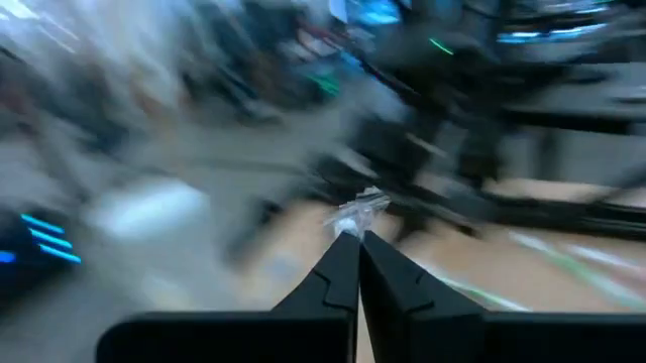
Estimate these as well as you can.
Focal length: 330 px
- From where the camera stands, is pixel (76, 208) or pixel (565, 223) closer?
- pixel (565, 223)
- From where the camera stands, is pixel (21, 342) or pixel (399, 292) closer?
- pixel (399, 292)
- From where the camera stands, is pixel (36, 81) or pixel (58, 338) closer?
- pixel (58, 338)
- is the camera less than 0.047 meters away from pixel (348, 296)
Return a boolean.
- false
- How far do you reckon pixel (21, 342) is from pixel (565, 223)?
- approx. 2.33 meters
